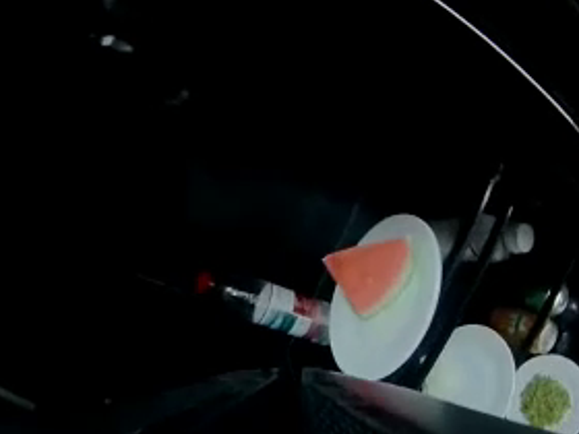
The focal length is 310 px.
[request] Which of these is closer to the viewer: the bottle at (269, 304) or the white dish at (393, 327)?
A: the bottle
B: the white dish
[reply] B: the white dish
[request] how wide is the watermelon, more than 10 centimeters?
A: Yes
B: No
[reply] B: No
[request] The watermelon is how far from the camera?
A: 13 centimeters
B: 8 centimeters
C: 23 centimeters
[reply] C: 23 centimeters
